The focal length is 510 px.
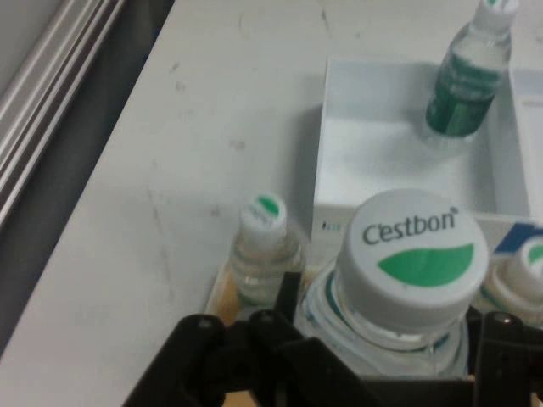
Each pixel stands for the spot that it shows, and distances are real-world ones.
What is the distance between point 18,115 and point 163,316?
35.0 centimetres

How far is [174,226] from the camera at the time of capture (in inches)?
21.59

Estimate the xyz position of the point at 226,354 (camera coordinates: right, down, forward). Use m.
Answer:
(-0.011, 0.038, 0.127)

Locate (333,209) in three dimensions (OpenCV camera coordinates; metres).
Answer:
(0.057, 0.006, 0.472)

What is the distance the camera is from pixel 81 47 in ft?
2.457

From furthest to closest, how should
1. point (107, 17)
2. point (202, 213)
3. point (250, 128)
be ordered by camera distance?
1. point (107, 17)
2. point (250, 128)
3. point (202, 213)

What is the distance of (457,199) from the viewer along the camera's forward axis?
552 millimetres

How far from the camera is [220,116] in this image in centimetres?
62.6

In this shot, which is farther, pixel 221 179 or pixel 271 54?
pixel 271 54

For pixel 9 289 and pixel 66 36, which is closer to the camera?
pixel 9 289

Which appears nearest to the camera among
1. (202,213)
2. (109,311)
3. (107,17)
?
(109,311)

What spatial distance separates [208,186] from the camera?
22.57 inches

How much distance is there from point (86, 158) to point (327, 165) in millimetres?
426

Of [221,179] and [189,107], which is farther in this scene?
[189,107]

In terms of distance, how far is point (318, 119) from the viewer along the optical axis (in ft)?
2.029

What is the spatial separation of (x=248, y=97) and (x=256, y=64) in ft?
0.185

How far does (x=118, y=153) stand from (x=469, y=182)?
1.304 ft

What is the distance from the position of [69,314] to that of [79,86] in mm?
405

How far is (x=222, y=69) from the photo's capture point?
0.665 m

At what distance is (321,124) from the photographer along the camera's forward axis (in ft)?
1.695

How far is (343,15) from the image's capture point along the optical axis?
0.709 meters

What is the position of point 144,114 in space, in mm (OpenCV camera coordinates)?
(-156, -108, 631)

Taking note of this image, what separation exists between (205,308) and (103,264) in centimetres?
12.0
